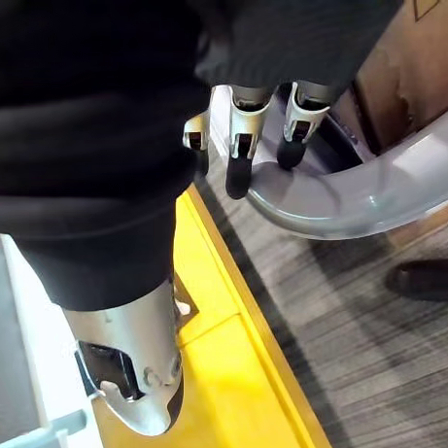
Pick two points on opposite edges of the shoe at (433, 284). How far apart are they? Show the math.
Actual size ≈ 7.2 cm
Opposite edges: (433, 259), (433, 300)
Size in pixels = 300 - 259 = 41 px
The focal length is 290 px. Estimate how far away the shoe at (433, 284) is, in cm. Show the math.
Distance = focal length × actual size / size in pixels = 290 × 7.2 / 41 = 50.9 cm
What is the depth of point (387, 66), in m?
0.106
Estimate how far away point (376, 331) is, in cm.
56.4
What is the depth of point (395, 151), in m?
0.110
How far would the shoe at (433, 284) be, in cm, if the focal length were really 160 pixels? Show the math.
Distance = focal length × actual size / size in pixels = 160 × 7.2 / 41 = 28.1 cm
